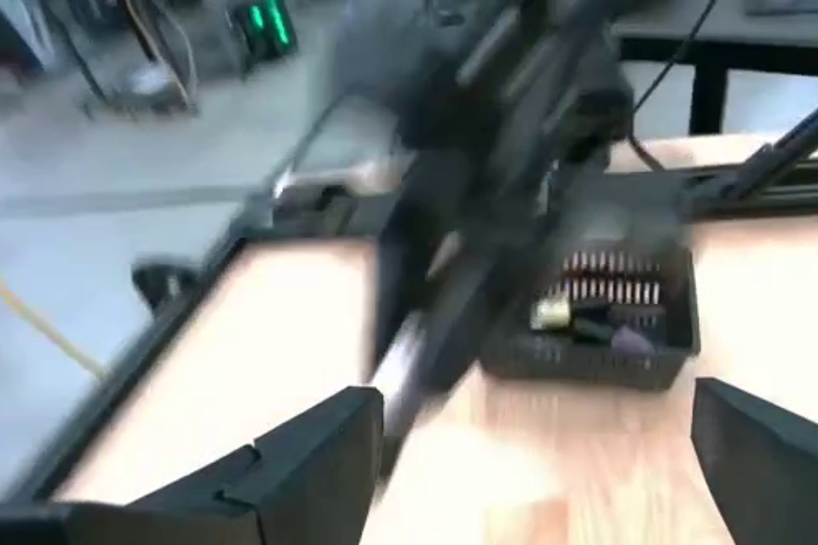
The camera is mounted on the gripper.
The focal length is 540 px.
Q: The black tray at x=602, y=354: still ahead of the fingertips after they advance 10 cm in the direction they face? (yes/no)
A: yes
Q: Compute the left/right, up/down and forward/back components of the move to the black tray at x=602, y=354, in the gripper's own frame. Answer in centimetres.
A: right: 6.2 cm; down: 9.0 cm; forward: 20.8 cm
